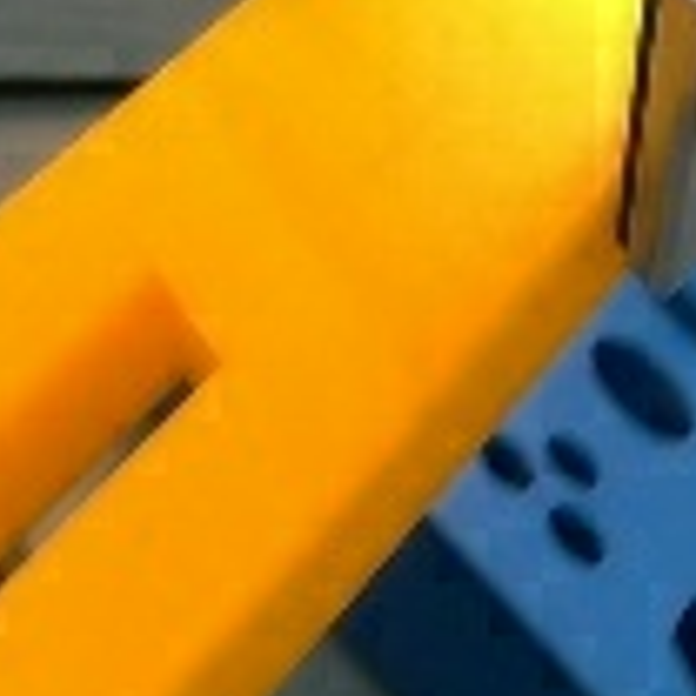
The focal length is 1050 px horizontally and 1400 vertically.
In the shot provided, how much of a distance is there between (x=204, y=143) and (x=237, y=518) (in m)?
0.04

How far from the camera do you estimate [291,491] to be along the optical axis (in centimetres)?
10.8

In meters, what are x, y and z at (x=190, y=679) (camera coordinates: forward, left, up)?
(0.103, 0.015, -0.024)

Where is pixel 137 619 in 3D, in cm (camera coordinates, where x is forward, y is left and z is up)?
(10.4, 2.0, -1.9)

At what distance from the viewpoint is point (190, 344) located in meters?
0.12

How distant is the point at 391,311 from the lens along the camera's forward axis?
0.12 m

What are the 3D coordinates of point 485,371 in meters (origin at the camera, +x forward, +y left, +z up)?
(0.118, -0.016, -0.002)

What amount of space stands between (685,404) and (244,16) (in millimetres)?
284

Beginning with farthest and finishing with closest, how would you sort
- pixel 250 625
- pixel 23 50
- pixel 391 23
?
pixel 23 50, pixel 391 23, pixel 250 625

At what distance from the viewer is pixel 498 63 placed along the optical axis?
0.416ft

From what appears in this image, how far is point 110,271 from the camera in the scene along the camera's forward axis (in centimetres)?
12.0

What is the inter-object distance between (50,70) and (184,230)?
1.075 feet

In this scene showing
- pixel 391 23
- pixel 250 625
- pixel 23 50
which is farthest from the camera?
pixel 23 50

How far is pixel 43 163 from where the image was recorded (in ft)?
1.32

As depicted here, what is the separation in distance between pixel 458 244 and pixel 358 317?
13 millimetres

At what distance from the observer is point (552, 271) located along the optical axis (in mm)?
118

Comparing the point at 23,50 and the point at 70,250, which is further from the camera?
the point at 23,50

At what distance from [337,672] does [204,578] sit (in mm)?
211

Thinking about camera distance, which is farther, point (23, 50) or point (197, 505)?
point (23, 50)

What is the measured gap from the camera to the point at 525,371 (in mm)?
124

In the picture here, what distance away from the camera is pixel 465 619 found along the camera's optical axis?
11.26 inches
